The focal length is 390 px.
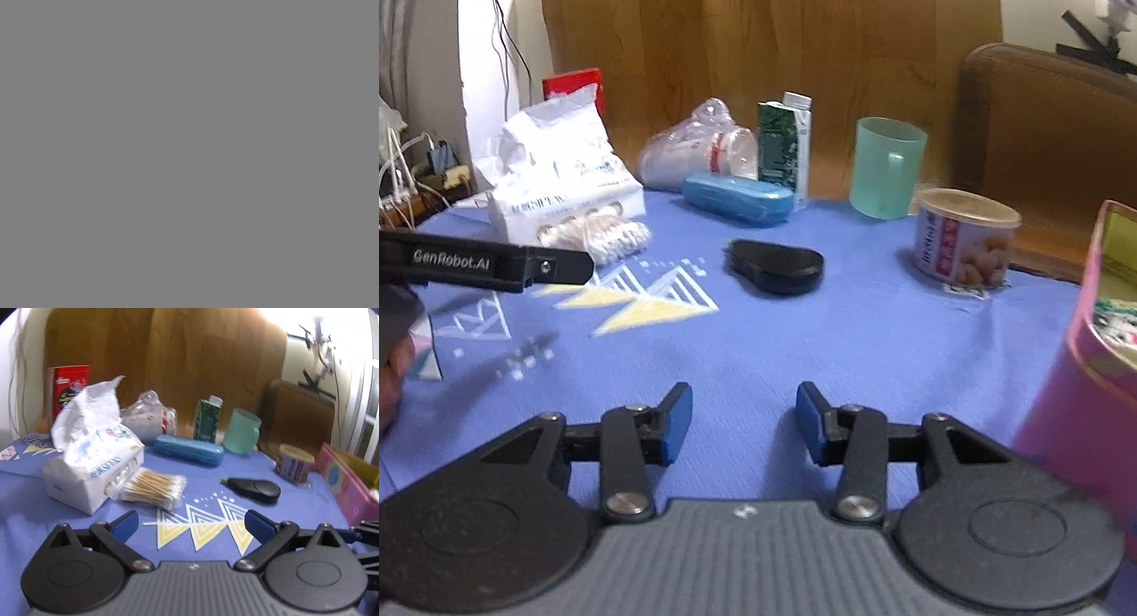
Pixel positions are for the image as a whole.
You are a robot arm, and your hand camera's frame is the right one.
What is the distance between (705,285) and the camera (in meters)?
0.27

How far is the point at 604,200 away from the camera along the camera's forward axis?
14.11 inches

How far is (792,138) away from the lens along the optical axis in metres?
0.37

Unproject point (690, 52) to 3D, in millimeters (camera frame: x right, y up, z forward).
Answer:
(-99, 388, 495)

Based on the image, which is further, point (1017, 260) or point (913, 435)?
point (1017, 260)

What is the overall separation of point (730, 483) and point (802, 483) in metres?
0.03

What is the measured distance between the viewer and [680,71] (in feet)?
1.70

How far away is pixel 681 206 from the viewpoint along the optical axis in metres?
0.43

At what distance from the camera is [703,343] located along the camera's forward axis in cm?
20.9

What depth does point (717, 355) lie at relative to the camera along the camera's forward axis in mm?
199

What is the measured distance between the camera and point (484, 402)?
163 millimetres

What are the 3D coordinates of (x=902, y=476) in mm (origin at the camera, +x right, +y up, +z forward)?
(50, -58, 119)

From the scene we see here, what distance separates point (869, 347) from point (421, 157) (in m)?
0.95

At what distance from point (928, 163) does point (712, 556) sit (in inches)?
20.07

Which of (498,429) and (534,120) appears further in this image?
(534,120)

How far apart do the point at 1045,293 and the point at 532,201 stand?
1.427ft

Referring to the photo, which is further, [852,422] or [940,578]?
[852,422]
